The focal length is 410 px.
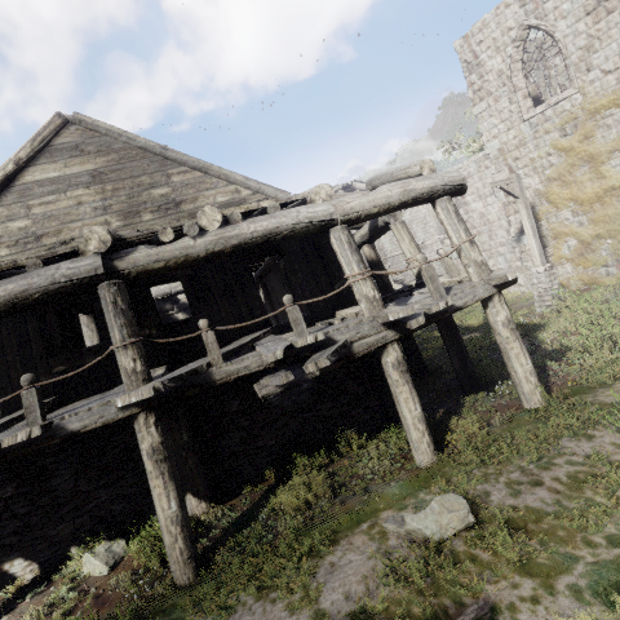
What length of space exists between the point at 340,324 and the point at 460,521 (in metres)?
3.63

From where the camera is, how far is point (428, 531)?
17.1ft

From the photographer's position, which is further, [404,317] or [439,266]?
[439,266]

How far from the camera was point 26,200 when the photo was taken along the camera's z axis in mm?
8607

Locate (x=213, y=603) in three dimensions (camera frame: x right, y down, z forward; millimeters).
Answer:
(-1184, 3569, 5192)

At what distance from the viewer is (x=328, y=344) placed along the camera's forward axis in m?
7.19

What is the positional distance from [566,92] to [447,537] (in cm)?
1595

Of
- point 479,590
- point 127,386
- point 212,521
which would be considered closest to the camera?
point 479,590

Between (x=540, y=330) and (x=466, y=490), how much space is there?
1008cm

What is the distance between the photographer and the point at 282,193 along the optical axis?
9886 millimetres

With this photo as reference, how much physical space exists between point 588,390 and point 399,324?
12.6ft

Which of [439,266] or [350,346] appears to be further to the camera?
[439,266]

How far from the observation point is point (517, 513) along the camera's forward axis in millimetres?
5219

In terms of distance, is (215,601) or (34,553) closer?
(215,601)

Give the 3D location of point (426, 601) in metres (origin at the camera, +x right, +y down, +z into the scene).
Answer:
(1.13, 2.82, 4.21)

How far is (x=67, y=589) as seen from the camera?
7.05 m

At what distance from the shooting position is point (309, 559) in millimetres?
5354

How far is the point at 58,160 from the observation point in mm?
8781

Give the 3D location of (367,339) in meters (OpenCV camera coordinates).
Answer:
(1.00, 0.49, 7.38)

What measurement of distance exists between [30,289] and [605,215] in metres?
17.3

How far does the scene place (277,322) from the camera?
19261 mm

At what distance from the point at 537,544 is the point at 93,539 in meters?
7.54

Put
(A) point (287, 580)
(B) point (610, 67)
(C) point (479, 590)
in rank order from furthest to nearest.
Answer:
(B) point (610, 67)
(A) point (287, 580)
(C) point (479, 590)
